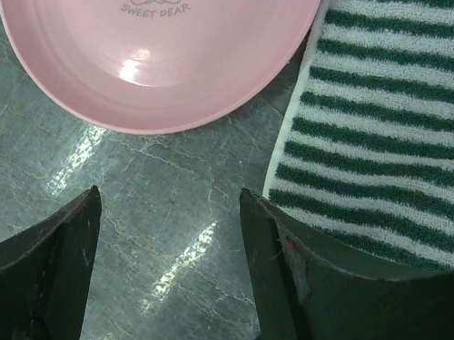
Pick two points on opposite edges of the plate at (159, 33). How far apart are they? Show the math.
Physical span ≈ 18.1 cm
Opposite edges: (6, 33), (305, 33)
Span in the image = 305 - 6 = 299 px
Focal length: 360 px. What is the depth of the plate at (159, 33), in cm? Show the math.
Depth = focal length * physical span / span in the image = 360 * 18.1 / 299 = 21.8 cm
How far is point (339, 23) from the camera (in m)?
0.20
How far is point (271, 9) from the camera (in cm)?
20.2
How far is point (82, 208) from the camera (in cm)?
12.0
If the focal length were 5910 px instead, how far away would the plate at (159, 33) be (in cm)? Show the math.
Depth = focal length * physical span / span in the image = 5910 * 18.1 / 299 = 357.8 cm
